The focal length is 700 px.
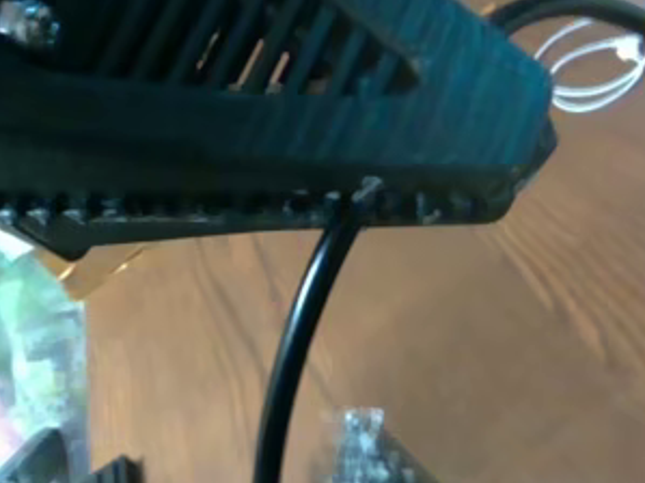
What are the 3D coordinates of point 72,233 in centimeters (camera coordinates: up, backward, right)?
(0.1, -10.7, -4.0)

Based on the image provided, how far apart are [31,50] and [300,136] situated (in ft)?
0.109

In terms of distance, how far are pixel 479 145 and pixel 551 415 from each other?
0.462 meters

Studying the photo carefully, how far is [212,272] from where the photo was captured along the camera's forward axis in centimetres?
83.4

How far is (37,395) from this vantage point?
1.023m

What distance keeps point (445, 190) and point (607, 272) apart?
0.519m

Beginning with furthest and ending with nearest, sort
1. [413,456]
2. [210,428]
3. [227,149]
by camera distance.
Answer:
[210,428] > [413,456] > [227,149]

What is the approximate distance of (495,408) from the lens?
528 millimetres

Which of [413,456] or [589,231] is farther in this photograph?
[589,231]

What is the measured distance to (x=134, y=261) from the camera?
3.119ft

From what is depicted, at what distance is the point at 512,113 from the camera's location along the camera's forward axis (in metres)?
0.085

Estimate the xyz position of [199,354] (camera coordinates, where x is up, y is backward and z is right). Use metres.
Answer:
(-0.121, -0.737, -0.132)

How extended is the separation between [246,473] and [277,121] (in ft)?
1.838

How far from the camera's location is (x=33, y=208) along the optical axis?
3.65 inches

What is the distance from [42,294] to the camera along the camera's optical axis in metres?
0.941

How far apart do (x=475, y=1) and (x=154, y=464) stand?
0.677m

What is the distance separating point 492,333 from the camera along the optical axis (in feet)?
1.892

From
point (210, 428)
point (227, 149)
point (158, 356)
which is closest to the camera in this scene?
point (227, 149)

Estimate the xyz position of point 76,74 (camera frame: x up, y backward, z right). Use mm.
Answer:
(20, -78, -29)

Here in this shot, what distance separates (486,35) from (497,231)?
1.907 feet

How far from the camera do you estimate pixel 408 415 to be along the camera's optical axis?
1.834ft

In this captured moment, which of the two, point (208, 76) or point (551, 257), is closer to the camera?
point (208, 76)

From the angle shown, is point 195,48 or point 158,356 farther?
point 158,356
